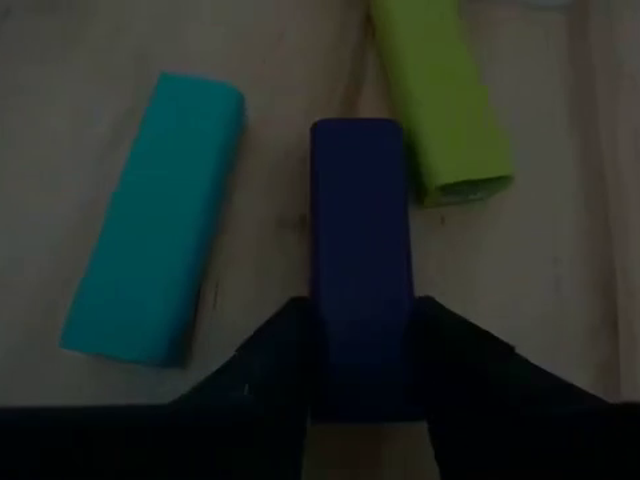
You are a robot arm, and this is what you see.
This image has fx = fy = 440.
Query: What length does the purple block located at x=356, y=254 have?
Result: roughly 7.0 centimetres
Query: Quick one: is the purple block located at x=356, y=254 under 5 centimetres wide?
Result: yes
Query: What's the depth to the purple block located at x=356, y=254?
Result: roughly 9.8 centimetres
